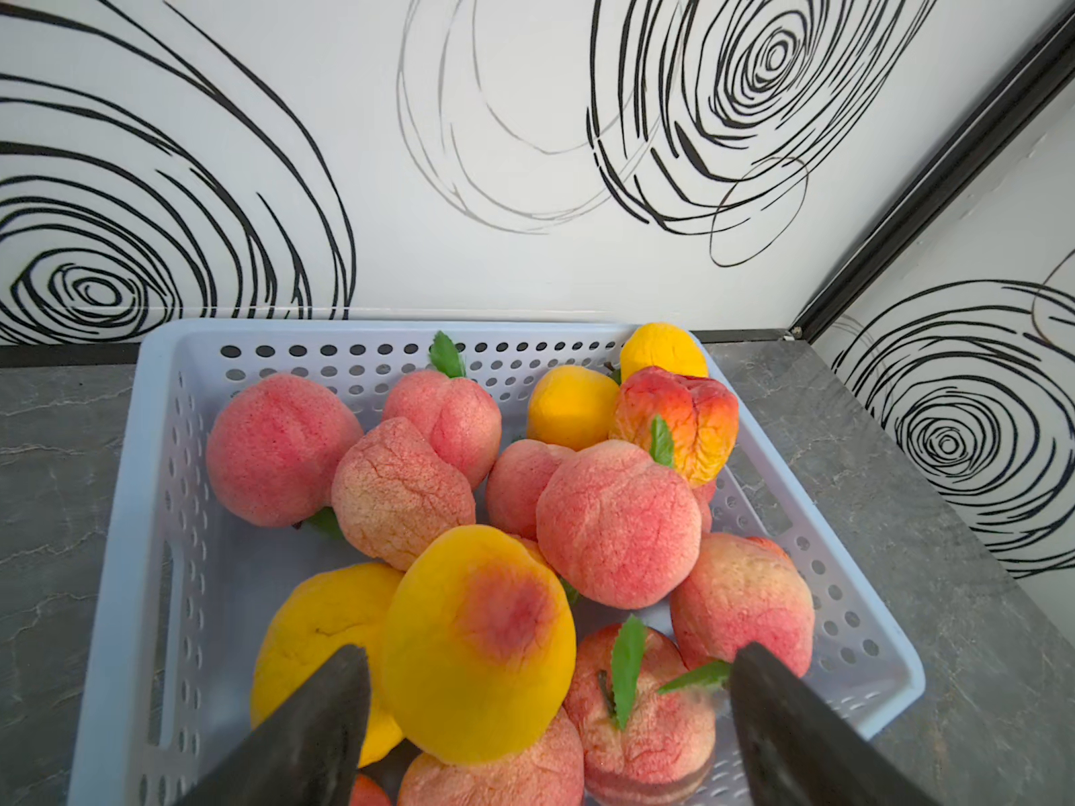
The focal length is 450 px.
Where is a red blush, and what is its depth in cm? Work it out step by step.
Pixel: (514, 612)
Opposite edges: (466, 596), (547, 633)
Span in the image = sqrt((547 - 466)**2 + (633 - 596)**2) = 89 px
Real span ~ 2.9 cm
Distance from the camera = focal length * real span / span in the image = 450 * 2.9 / 89 = 14.7 cm
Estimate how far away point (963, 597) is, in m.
0.41
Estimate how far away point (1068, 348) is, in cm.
45.7
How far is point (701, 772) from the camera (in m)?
0.19
